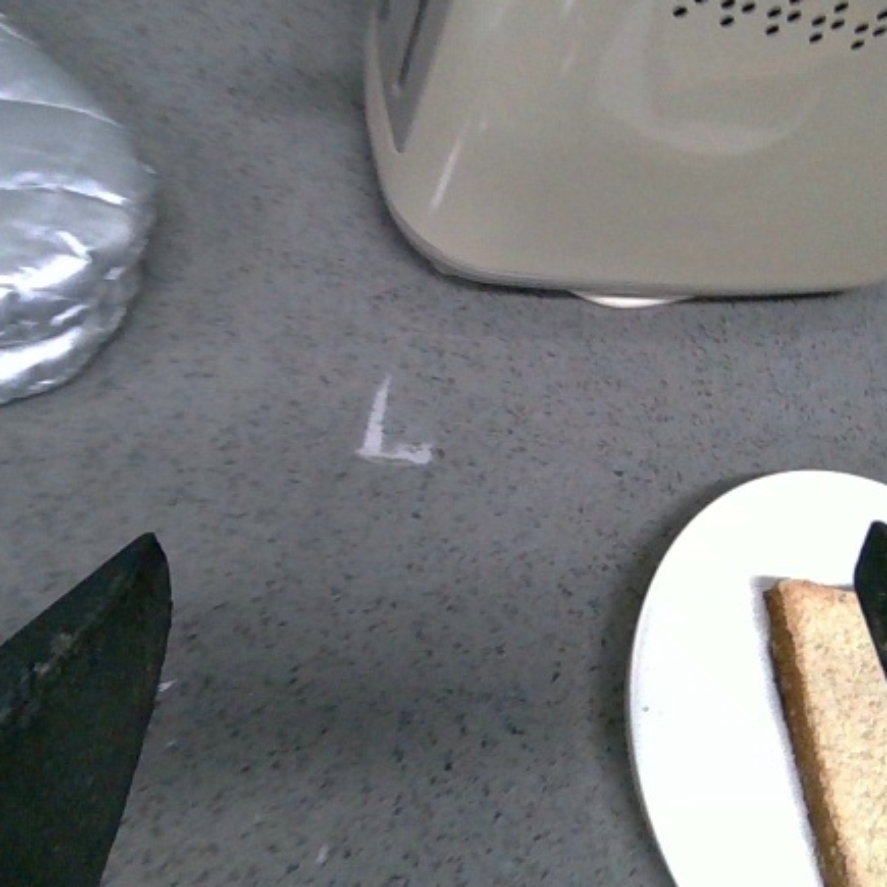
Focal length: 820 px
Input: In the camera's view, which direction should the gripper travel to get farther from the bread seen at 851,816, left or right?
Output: left
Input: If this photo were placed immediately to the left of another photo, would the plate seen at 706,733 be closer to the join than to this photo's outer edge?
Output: yes
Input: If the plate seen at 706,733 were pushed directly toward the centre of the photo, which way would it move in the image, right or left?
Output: left
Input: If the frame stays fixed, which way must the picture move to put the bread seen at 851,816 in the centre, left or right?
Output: left
